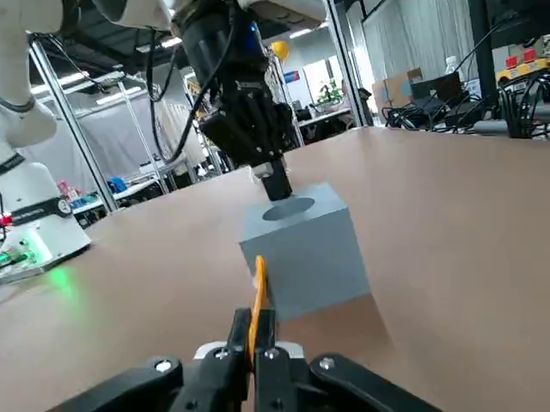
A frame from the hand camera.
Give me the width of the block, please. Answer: That'd be about 8.7cm.
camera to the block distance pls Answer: Looks like 25.8cm.
